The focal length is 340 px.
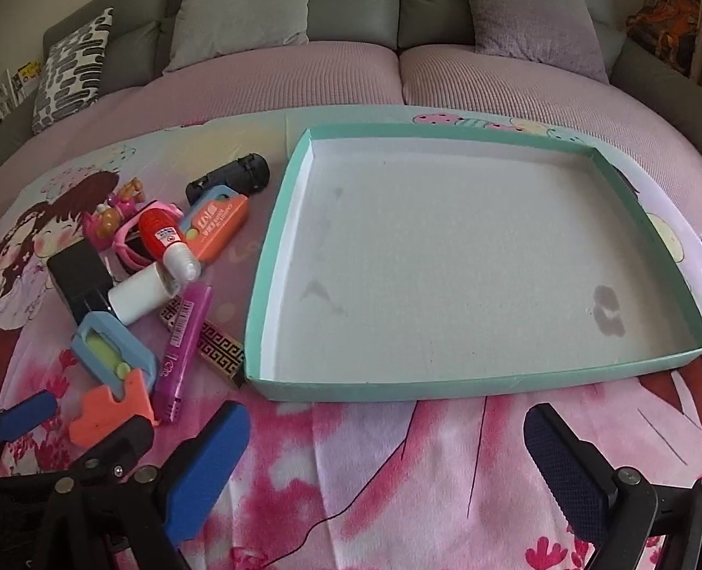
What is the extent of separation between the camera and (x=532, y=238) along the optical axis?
0.720 ft

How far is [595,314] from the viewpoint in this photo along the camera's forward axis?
177 mm

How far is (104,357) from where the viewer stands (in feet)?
0.52

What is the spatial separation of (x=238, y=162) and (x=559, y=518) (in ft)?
1.09

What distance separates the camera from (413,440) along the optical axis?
5.87 inches

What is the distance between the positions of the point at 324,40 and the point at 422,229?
824 millimetres

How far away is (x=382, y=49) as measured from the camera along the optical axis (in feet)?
2.41

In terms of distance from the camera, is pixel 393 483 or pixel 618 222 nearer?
pixel 393 483

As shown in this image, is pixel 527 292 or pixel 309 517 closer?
pixel 309 517

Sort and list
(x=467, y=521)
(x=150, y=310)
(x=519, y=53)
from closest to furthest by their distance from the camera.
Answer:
(x=467, y=521) < (x=150, y=310) < (x=519, y=53)

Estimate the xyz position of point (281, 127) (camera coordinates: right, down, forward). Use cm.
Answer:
(-8.4, -18.2, 35.3)

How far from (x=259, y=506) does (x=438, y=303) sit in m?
0.15

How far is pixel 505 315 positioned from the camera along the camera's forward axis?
0.18 meters

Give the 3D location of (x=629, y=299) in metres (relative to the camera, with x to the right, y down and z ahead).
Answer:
(0.199, 0.007, 0.180)

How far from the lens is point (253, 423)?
6.28 inches

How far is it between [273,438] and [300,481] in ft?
0.09

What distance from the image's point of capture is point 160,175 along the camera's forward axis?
12.37 inches

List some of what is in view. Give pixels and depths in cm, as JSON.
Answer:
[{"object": "tray", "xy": [264, 304], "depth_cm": 18.1}]
